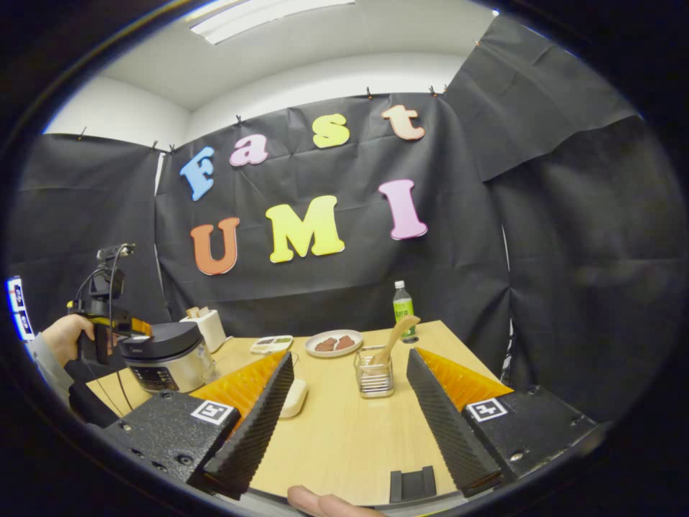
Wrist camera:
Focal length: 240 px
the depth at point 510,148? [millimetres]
I'd say 652 mm.

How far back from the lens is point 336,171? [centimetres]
Point 336,171 sits about 103.0 cm away.

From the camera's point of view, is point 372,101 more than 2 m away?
no

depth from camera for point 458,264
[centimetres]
93.0 cm or so.

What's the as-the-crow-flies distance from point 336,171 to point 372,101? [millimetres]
It comes to 578 mm.

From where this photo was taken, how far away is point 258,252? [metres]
Point 258,252 sits about 1.039 m away.

